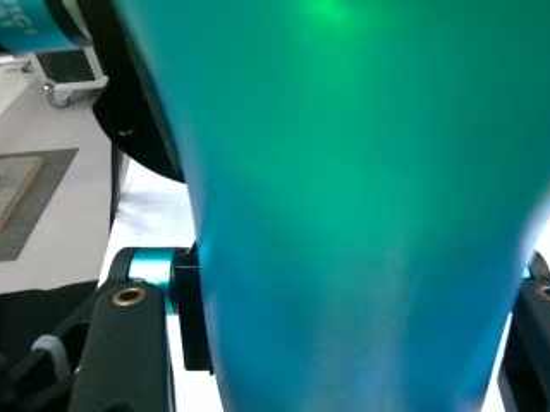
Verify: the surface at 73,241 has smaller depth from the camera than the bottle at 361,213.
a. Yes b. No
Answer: b
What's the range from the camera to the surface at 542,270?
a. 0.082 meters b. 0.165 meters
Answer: a
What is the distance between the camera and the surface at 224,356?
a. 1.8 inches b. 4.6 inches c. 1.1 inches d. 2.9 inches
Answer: d
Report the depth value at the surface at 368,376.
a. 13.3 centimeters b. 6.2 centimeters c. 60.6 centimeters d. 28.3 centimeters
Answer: b
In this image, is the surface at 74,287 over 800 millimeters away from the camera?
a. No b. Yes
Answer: a
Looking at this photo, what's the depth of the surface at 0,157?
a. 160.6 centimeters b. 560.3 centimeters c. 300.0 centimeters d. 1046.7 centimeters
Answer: a
